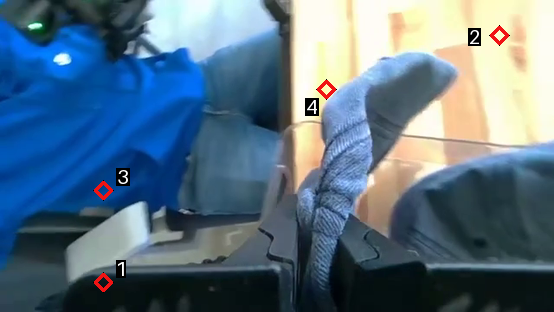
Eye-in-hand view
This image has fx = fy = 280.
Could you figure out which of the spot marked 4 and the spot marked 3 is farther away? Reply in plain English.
Of the spot marked 4 and the spot marked 3, the more distant from the viewpoint is the spot marked 3.

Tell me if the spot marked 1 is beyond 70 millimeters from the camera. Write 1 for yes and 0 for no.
0

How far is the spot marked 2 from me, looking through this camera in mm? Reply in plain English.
Along the camera's viewing axis, the spot marked 2 is 307 millimeters out.

